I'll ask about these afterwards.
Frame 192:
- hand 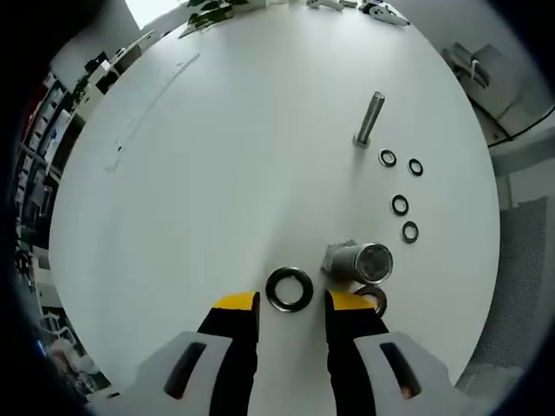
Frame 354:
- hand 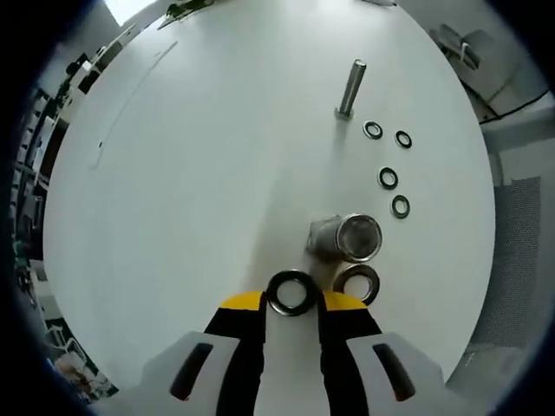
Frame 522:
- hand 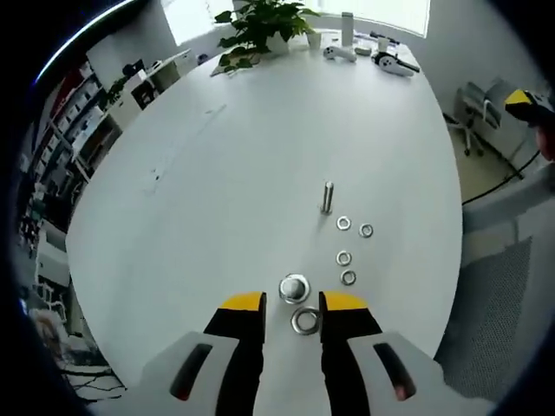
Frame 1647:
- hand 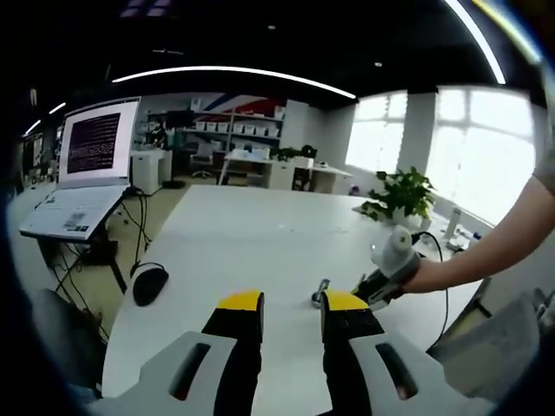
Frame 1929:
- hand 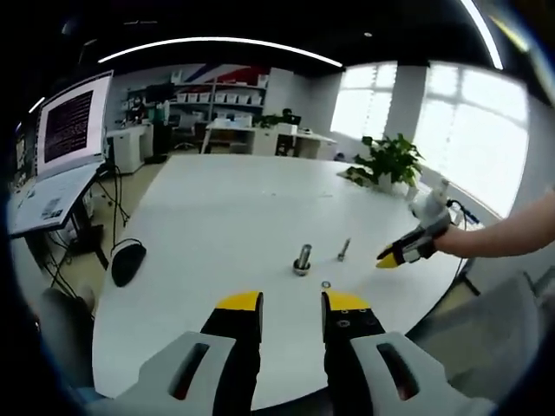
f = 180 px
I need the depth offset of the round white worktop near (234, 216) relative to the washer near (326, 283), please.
Something like 152 mm.

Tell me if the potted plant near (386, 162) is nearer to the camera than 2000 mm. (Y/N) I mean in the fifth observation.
Y.

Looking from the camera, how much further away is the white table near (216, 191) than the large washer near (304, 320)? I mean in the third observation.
I'd say 94 mm.

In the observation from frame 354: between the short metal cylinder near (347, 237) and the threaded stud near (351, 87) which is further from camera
Looks like the threaded stud.

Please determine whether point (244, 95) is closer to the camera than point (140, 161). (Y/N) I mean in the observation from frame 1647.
N.

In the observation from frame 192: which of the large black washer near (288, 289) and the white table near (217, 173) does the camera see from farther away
The white table is the farther one.

